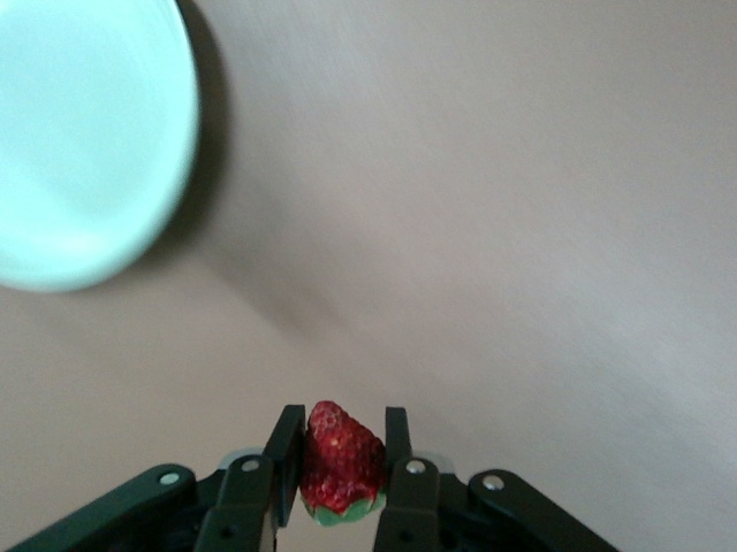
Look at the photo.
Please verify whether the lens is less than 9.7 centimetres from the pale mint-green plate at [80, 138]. no
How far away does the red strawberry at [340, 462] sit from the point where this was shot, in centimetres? 13 centimetres
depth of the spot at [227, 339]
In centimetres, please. 26 centimetres
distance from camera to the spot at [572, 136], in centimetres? 22 centimetres
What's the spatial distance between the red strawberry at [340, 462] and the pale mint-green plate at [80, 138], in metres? 0.22 metres
